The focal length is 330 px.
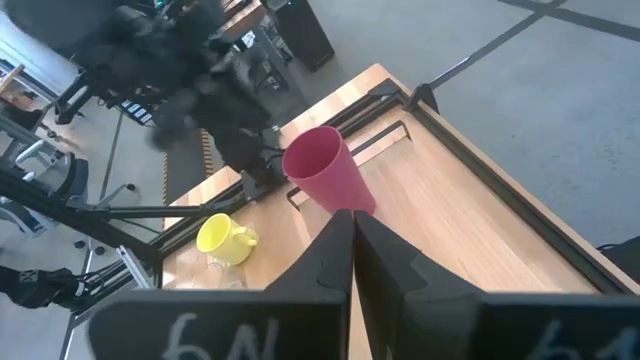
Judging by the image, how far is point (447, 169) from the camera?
0.59m

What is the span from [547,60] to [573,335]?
6.835 ft

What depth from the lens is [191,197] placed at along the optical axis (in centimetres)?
95.4

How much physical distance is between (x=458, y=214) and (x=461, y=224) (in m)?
0.02

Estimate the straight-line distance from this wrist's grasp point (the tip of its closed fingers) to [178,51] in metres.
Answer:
0.30

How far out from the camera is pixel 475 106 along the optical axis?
1.71 metres

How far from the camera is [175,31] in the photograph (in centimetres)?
31.5

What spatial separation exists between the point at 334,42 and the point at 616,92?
2.13 meters

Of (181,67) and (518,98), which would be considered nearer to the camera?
(181,67)

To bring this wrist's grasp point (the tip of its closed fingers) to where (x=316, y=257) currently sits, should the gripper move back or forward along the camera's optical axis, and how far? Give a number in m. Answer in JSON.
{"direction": "back", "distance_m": 0.035}

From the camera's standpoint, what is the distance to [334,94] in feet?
2.98

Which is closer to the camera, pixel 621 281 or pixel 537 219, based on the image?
pixel 621 281

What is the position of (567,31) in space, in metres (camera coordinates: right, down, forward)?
(1.316, -0.780, 1.705)

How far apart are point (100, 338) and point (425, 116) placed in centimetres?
70.8

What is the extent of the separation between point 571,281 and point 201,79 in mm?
505

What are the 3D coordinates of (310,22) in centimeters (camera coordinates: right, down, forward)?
(-6.6, -127.0, 263.5)

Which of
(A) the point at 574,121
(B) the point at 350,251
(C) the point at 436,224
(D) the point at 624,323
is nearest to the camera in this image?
(D) the point at 624,323

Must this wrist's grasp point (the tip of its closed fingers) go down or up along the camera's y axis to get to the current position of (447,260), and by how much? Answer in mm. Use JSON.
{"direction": "down", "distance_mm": 106}

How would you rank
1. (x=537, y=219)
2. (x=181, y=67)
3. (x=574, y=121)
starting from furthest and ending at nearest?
(x=574, y=121) → (x=537, y=219) → (x=181, y=67)

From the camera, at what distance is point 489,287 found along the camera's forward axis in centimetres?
44.9

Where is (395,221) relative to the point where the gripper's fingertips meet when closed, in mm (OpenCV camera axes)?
(126, 57, 472)

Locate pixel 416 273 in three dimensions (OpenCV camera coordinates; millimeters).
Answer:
(20, 20, 68)

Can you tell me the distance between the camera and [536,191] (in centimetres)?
131.6

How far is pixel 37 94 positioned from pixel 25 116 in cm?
41.9

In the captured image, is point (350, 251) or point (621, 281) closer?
point (350, 251)

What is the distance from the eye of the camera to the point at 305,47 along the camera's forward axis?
2757mm

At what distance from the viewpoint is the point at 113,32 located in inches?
11.59
